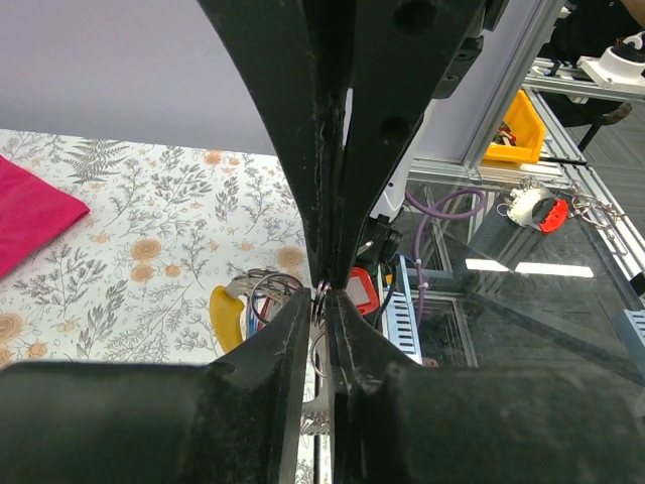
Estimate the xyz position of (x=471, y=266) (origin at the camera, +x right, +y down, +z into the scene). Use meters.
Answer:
(0.230, 0.031, 0.617)

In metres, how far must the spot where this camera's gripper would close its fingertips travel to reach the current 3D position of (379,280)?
0.425

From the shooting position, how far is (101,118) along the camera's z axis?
2.369 ft

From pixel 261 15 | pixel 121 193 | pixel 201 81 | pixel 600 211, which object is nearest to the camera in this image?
pixel 261 15

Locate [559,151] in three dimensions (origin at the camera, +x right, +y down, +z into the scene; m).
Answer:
(0.535, -0.218, 0.885)

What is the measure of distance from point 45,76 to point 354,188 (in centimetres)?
78.6

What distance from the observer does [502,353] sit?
51.9cm

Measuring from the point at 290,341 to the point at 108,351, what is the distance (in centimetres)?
44.4

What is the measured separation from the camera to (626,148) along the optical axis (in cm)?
267.7

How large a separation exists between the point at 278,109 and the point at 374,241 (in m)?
0.354

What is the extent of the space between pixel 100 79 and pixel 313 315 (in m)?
0.724

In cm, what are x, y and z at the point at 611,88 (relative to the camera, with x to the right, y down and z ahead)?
(80.3, -44.6, 108.6)

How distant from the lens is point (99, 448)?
2.9 cm

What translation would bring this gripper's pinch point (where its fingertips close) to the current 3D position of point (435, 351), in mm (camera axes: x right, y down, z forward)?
(148, 117, 358)

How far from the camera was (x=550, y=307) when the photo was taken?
0.584 m

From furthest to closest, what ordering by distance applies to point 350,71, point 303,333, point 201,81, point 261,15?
point 201,81 → point 303,333 → point 350,71 → point 261,15

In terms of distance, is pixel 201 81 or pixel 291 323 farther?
pixel 201 81

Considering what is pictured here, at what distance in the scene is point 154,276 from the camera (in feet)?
1.716

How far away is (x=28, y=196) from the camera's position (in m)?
0.565

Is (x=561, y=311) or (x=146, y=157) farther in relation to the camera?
(x=146, y=157)

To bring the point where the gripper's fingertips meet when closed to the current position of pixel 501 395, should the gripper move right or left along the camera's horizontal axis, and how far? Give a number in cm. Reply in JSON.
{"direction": "right", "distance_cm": 1.8}

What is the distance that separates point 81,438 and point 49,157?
776 mm

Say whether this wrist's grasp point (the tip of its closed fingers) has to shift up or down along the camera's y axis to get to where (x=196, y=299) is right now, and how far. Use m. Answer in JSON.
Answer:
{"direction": "down", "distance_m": 0.050}

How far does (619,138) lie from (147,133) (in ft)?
10.551

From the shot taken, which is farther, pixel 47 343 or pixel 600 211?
pixel 600 211

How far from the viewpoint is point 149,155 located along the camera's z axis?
68.2 centimetres

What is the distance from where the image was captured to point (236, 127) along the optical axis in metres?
0.741
